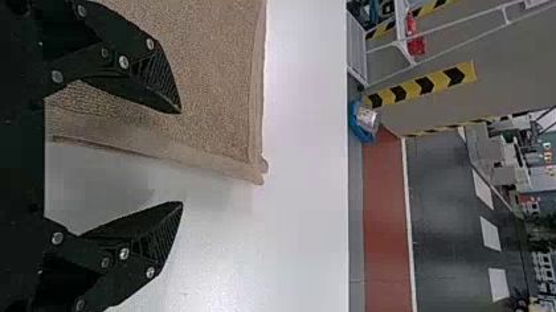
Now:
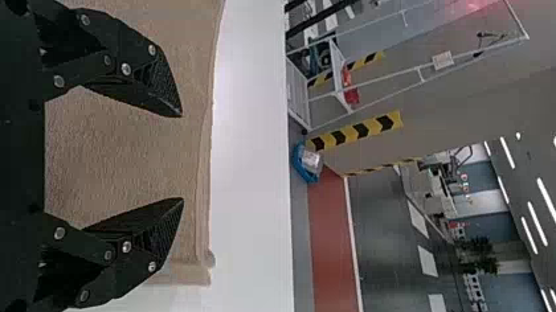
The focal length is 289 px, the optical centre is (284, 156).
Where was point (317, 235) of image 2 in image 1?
[370, 196]
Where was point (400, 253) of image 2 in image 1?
[460, 223]
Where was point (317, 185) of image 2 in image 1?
[372, 146]
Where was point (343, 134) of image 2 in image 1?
[404, 89]
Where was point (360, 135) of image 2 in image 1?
[423, 91]
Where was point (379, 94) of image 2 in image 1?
[449, 43]
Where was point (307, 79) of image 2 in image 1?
[366, 31]
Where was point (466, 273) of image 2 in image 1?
[536, 251]
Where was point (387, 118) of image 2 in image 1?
[457, 70]
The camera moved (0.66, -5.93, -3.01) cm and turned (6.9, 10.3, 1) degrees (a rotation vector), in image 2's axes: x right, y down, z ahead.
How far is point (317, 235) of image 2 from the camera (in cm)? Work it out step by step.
Match in image 1: (370, 196)
Lens distortion: small
Corrected for the turn = (370, 196) rotated by (-6.9, -10.3, -1) degrees = (318, 229)
Shift in y = 229 - 235 = -6 px, too small to triangulate
Depth by eye: about 226.9 cm
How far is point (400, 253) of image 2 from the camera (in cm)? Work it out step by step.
Match in image 1: (460, 223)
Lens distortion: small
Corrected for the turn = (460, 223) rotated by (-6.9, -10.3, -1) degrees = (401, 251)
Shift in y = 251 - 253 = -2 px, too small to triangulate
Depth by eye: about 456.1 cm
